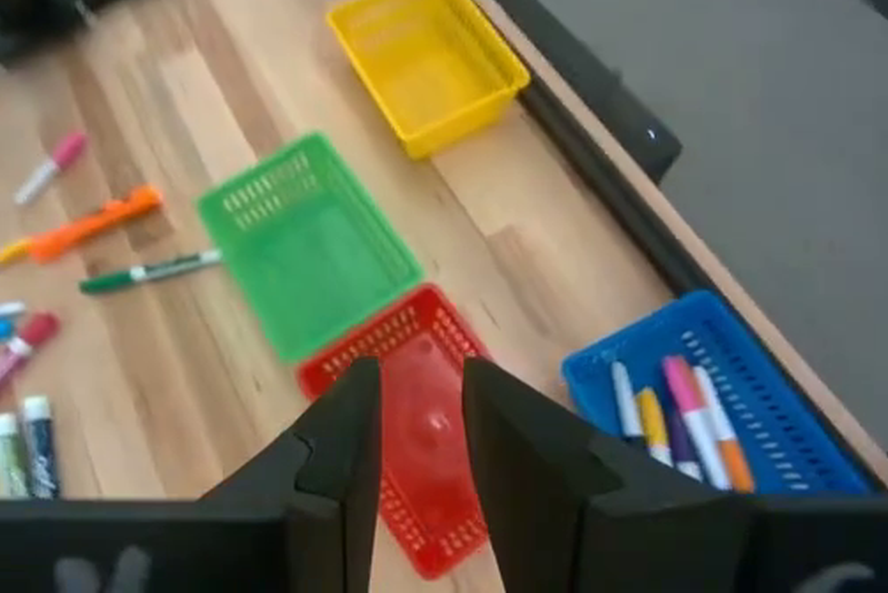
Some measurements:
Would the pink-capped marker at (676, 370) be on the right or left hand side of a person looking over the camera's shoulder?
right

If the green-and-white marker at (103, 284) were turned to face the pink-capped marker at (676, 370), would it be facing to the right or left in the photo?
right

